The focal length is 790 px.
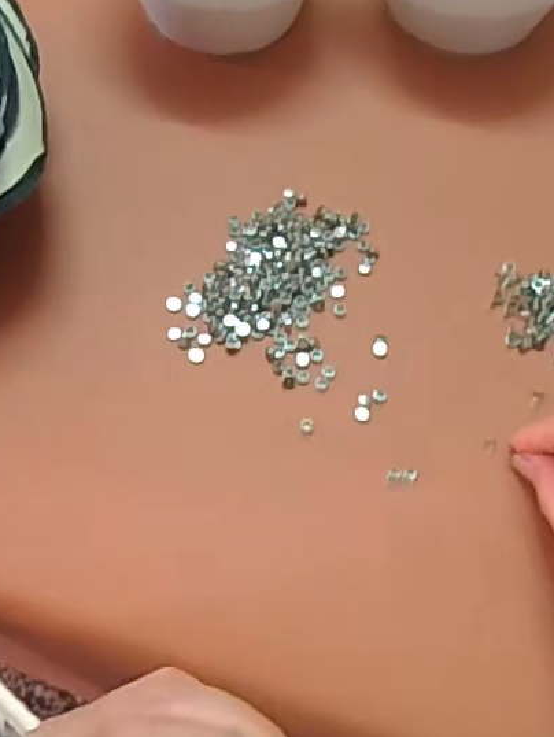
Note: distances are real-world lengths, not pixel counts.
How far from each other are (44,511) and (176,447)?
0.205ft

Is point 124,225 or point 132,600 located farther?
point 124,225

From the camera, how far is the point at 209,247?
38.1cm

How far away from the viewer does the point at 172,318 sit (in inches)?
14.46

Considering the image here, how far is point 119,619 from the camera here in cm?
32.9

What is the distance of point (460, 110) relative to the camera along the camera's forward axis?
424 millimetres

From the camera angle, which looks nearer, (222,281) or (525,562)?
(525,562)

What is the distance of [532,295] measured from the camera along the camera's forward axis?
0.379 meters

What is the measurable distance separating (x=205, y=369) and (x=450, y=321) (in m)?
0.118

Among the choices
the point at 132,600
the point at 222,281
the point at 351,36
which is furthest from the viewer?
the point at 351,36

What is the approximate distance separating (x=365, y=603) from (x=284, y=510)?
51 mm

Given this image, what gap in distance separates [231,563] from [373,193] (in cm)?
19.4

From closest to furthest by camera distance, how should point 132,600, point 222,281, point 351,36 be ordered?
1. point 132,600
2. point 222,281
3. point 351,36

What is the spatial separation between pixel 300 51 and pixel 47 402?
0.239 m

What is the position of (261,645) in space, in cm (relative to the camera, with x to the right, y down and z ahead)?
(-0.7, 11.5, 33.1)

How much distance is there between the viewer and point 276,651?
331 mm

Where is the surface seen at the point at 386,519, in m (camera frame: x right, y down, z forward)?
(0.047, 0.065, 0.345)

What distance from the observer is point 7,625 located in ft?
1.071

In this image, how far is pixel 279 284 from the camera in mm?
371

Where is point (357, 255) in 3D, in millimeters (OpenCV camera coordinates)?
(39, -55, 383)

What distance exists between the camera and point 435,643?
335 millimetres

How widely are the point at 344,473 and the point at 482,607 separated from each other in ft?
0.257

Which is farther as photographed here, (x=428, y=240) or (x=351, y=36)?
(x=351, y=36)
